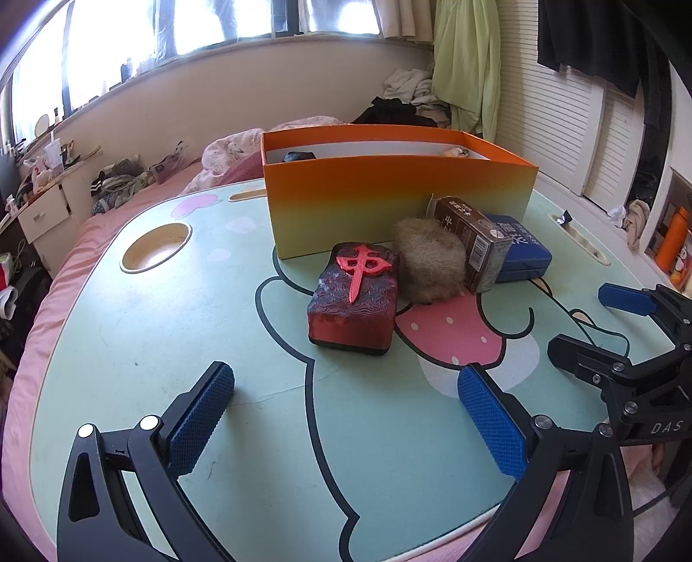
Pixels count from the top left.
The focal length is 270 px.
The surface at (298,443) sits 92 mm from the camera.
The depth of the surface at (358,220) is 173 mm.
The camera is separated from the surface at (431,247) by 142 mm.
The camera is separated from the surface at (518,295) by 154 mm.
From the look of it, the surface at (364,439) is 94 mm from the camera.
The distance between the lens and the surface at (409,393) is 109 mm.
The distance from the camera to the surface at (361,470) is 84 mm.
